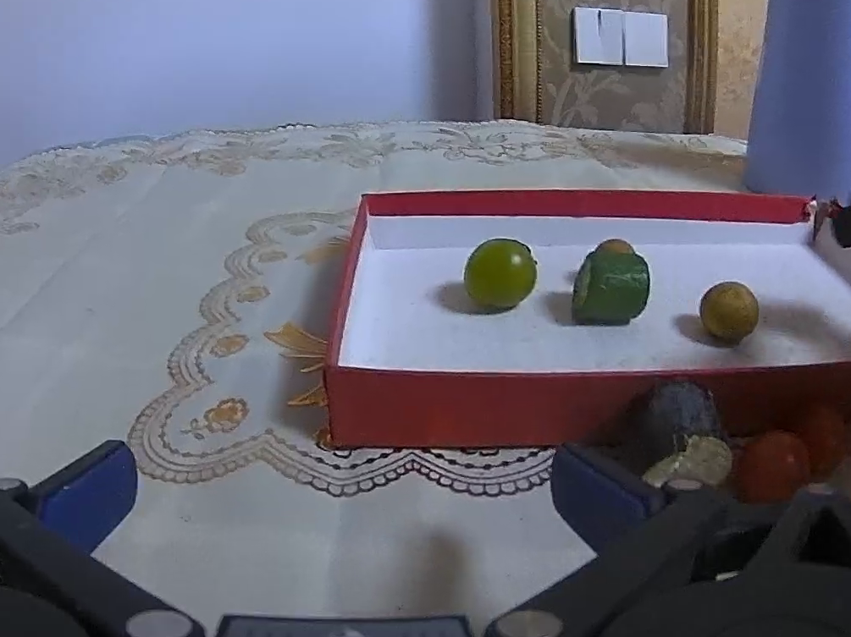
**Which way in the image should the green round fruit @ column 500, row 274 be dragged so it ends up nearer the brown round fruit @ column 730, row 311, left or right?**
right

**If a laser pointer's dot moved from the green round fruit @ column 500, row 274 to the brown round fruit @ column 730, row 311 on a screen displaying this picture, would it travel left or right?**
right

